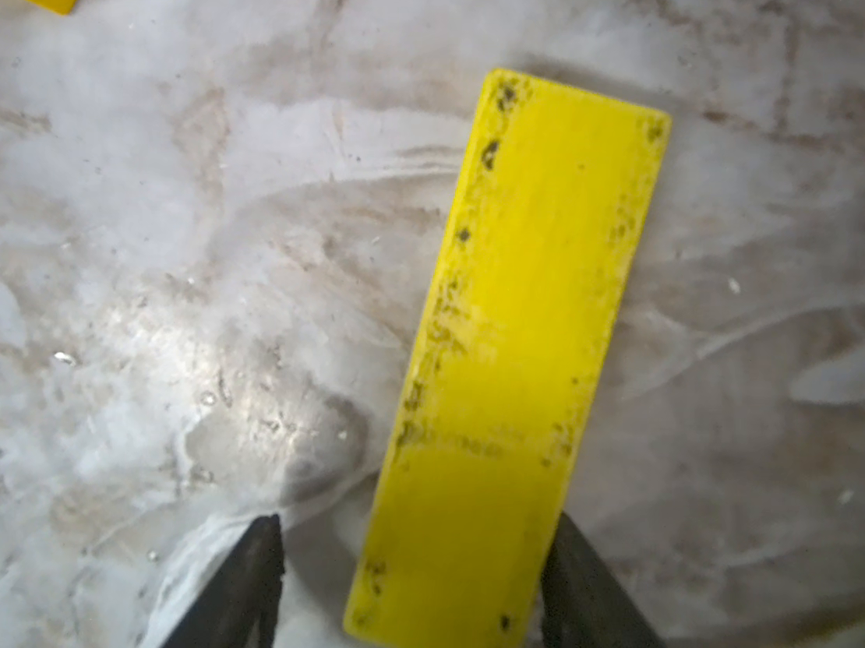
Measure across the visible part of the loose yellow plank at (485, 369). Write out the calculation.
Real size ≈ 2.9 cm
Edge pixels: (413, 349), (592, 401)
Apparent size = √((592 − 413)² + (401 − 349)²) = 186 px
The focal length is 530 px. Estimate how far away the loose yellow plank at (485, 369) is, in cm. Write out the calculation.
Depth = focal length × real size / apparent size = 530 × 2.9 / 186 = 8.3 cm
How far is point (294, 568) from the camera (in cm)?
10.1
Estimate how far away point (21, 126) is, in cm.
10.1
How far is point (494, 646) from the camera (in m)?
0.087
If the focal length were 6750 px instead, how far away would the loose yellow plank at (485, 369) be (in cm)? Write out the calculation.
Depth = focal length × real size / apparent size = 6750 × 2.9 / 186 = 105.2 cm
